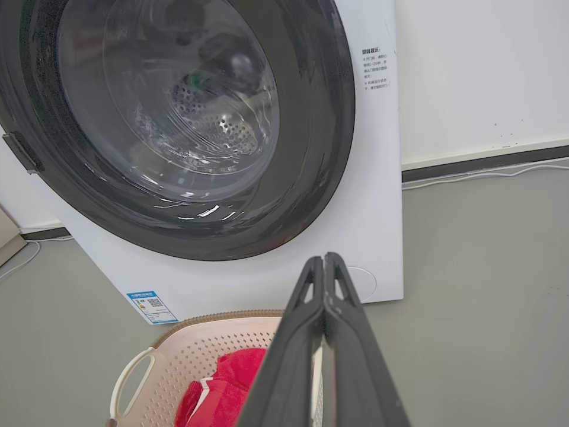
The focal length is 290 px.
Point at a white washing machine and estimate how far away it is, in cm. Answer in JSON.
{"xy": [197, 113], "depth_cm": 47.0}
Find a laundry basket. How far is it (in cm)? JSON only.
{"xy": [205, 337], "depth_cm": 58.0}
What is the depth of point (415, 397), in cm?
51.4
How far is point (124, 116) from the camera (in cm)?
46.7
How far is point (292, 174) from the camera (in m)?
0.448
